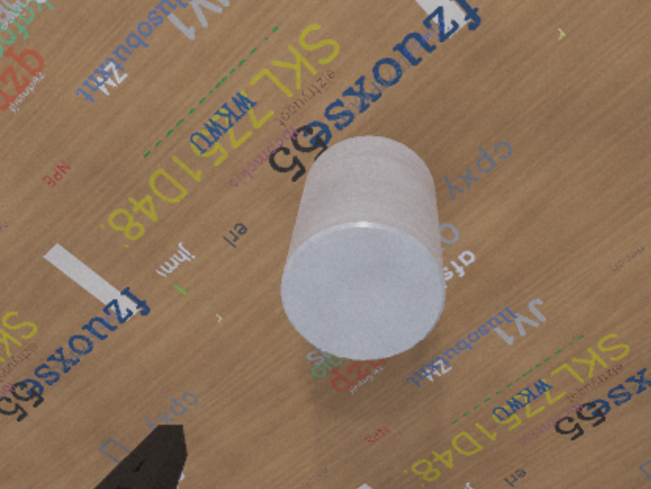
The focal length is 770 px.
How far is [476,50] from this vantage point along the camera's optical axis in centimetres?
25.1

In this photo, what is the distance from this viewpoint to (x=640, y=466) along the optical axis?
0.338 m

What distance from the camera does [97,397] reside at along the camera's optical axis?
1.116ft

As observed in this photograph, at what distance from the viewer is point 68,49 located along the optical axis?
0.865 ft

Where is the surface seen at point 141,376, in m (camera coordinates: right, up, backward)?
(-0.076, -0.055, -0.333)

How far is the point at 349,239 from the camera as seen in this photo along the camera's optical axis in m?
0.216

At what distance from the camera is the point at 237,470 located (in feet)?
1.170

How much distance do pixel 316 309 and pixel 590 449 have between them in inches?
6.92

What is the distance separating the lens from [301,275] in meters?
0.223

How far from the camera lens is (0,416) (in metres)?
0.349

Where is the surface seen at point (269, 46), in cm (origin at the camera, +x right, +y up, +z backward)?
(-1.8, 6.6, -25.7)

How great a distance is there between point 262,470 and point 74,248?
13.2 cm
